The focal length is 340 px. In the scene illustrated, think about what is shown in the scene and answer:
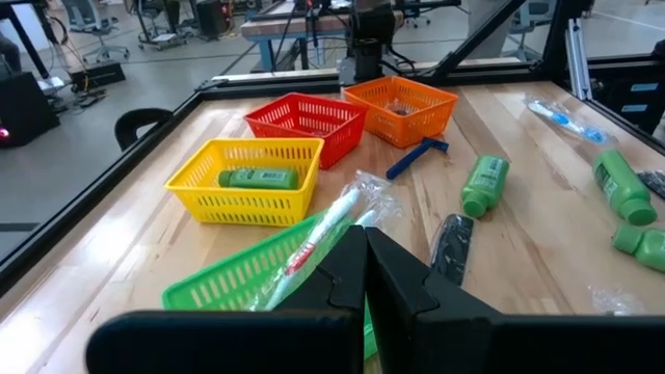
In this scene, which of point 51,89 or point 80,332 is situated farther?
point 51,89

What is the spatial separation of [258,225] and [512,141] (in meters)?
0.377

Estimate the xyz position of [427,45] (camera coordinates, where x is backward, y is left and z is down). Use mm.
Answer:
(-3252, -900, -1406)

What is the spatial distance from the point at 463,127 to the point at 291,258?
39.6 centimetres

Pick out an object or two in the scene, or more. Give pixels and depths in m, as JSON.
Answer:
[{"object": "green basket", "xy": [239, 275], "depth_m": 0.268}]

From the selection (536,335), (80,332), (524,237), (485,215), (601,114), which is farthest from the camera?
(601,114)

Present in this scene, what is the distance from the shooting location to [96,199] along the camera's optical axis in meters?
0.436

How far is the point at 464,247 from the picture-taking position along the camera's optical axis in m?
0.321

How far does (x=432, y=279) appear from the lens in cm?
6.9

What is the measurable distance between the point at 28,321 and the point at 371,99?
0.520m

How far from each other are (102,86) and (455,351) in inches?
180.09

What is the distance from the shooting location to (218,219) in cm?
37.7

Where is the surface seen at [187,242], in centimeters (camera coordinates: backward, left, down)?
(-36.3, 15.9, 5.7)

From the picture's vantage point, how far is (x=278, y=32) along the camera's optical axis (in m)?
1.658

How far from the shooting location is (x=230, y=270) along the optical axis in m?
0.263

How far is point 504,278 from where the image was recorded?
0.961 ft

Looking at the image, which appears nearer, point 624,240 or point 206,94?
point 624,240

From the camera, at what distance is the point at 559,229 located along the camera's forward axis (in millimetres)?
335
